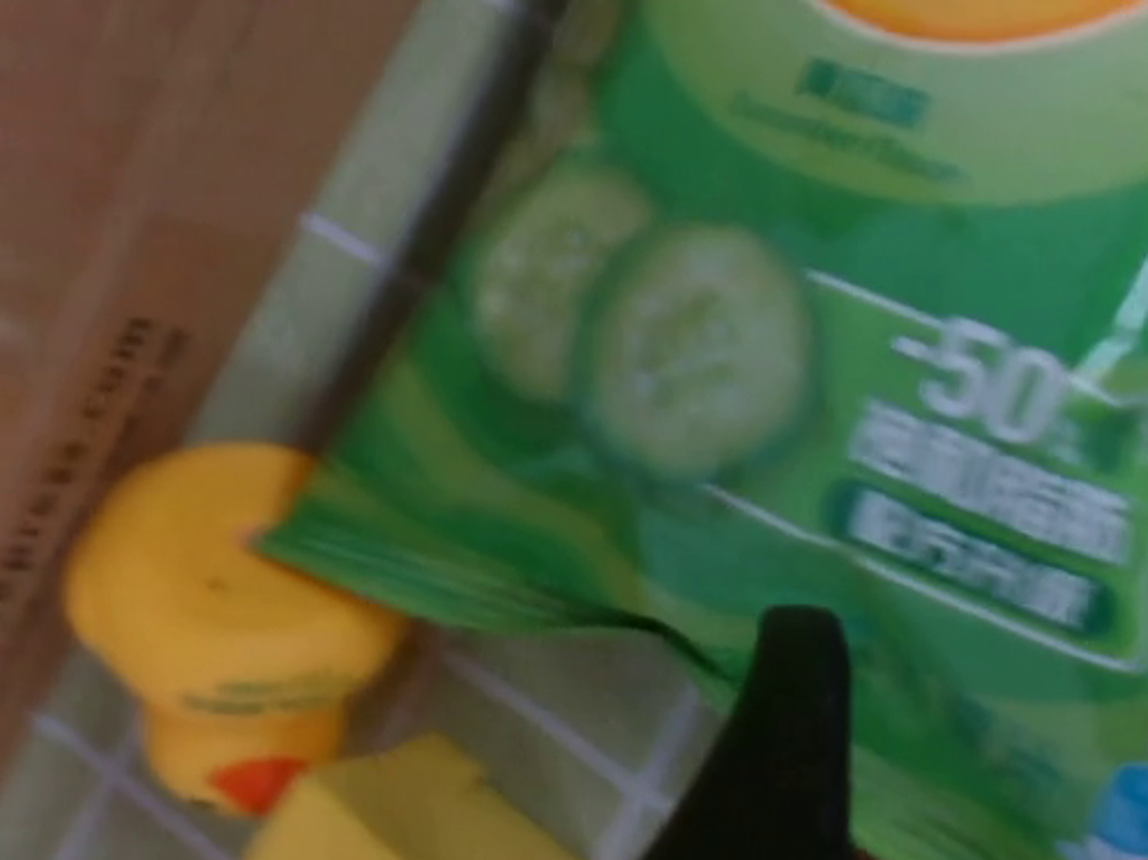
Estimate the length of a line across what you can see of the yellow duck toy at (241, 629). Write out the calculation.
Real size ≈ 5.2 cm
Edges: (140, 465), (322, 762)
Size in the image = √((322 − 140)² + (762 − 465)²) = 348 px
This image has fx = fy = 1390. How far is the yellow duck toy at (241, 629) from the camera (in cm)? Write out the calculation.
Distance from the camera = focal length × real size / size in the image = 1390 × 5.2 / 348 = 20.8 cm
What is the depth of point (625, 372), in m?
0.181
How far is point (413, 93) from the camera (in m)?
0.252
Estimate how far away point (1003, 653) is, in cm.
16.5
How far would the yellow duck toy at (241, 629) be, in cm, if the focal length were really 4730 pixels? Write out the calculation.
Distance from the camera = focal length × real size / size in the image = 4730 × 5.2 / 348 = 70.7 cm
